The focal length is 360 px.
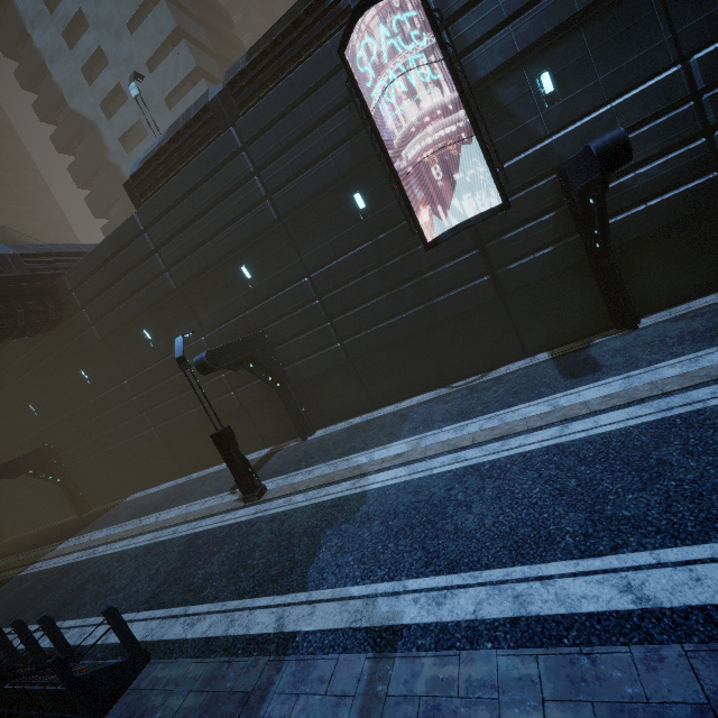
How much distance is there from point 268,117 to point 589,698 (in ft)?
51.3

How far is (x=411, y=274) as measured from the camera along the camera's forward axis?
41.0 feet

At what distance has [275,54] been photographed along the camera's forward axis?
12188 millimetres

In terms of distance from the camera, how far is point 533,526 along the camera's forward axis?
17.3 ft

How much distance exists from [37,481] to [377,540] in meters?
28.4

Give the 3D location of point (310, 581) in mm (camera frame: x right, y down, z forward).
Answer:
(-875, 3993, 6438)

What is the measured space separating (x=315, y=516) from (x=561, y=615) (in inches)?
226

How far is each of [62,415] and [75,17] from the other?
32.5m

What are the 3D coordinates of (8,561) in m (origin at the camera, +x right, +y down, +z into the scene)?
(-19.33, 11.17, 19.80)

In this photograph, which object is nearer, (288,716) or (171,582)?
(288,716)

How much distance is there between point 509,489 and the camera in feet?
20.6

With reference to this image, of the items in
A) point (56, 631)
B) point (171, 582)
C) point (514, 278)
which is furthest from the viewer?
point (514, 278)

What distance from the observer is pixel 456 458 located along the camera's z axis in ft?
26.7

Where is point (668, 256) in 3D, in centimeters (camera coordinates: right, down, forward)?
(884, -294, 1027)

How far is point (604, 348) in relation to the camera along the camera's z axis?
32.9 feet

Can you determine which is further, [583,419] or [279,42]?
[279,42]

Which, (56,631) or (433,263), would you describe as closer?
(56,631)

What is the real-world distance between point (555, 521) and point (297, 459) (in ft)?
31.7

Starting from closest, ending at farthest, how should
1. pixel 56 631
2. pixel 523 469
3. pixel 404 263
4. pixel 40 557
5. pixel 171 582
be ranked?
pixel 523 469 < pixel 56 631 < pixel 171 582 < pixel 404 263 < pixel 40 557

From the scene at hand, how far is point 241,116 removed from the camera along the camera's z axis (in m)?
13.2

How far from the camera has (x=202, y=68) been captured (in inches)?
1089

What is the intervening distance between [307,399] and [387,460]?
6.74 meters

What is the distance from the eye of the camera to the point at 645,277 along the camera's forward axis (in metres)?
10.6
